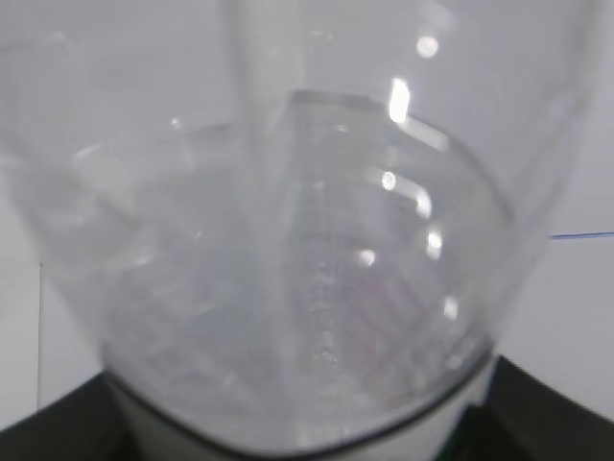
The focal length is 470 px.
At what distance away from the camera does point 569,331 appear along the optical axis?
0.816ft

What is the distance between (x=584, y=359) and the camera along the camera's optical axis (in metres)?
0.241

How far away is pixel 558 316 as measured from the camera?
25.3 cm

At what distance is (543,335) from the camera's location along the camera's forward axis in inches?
9.86

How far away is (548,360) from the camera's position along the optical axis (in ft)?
0.807

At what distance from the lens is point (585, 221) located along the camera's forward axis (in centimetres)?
27.3

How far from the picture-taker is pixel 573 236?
269mm

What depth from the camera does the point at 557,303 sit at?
0.256 m

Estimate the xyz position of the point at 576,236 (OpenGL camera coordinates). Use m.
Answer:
(0.151, -0.013, -0.269)

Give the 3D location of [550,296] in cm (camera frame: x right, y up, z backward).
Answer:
(13.1, -4.5, -25.8)

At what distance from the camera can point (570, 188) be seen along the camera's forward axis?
11.31 inches
